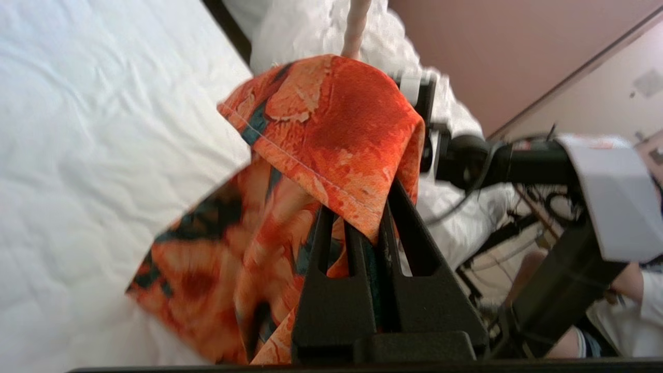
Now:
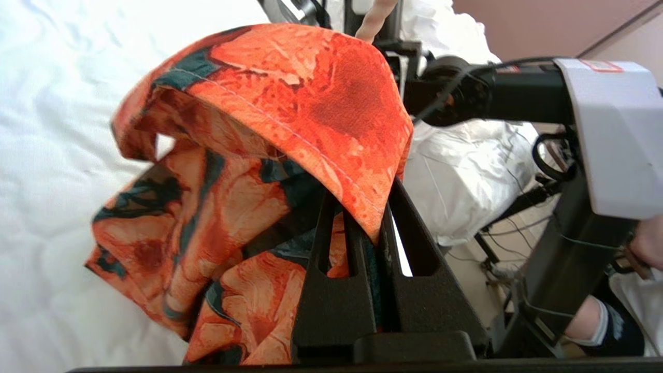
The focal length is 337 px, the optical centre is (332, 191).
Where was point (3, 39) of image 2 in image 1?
[33, 111]
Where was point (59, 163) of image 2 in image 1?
[79, 217]
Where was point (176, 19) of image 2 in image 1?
[177, 86]
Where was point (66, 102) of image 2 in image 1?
[83, 163]
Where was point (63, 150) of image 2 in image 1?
[82, 205]
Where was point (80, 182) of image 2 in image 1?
[97, 233]
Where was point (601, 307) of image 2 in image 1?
[579, 337]
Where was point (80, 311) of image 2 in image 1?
[96, 351]
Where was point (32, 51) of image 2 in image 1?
[56, 120]
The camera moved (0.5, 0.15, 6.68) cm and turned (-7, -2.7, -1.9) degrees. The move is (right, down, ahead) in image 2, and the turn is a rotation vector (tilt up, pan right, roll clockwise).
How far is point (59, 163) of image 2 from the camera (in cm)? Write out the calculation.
Match in image 1: (79, 217)
Lens distortion: small
With the camera's turn undone = (79, 217) rotated by (7, 2.7, 1.9) degrees = (103, 168)
Disparity in x = 103 - 59 = 44 px
Pixels from centre = 103 - 332 = -229 px
Depth = (focal length * move right - pixels from centre * move ahead) / disparity = (337 * 0.5 - (-229) * 6.68) / 44 = (168.5 - (-1529.72)) / 44 = 1698.22 / 44 = 38.6 cm
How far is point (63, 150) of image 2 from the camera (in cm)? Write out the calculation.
Match in image 1: (82, 205)
Lens distortion: small
With the camera's turn undone = (82, 205) rotated by (7, 2.7, 1.9) degrees = (105, 156)
Disparity in x = 105 - 63 = 42 px
Pixels from centre = 105 - 332 = -227 px
Depth = (focal length * move right - pixels from centre * move ahead) / disparity = (337 * 0.5 - (-227) * 6.68) / 42 = (168.5 - (-1516.36)) / 42 = 1684.86 / 42 = 40.1 cm
